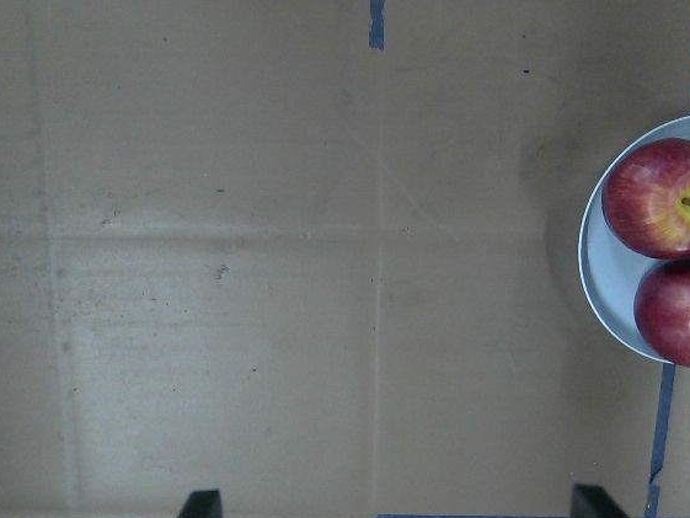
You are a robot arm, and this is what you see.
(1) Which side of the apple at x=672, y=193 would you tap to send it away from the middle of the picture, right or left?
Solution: Left
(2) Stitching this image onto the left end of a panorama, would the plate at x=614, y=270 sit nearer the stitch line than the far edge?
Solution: Yes
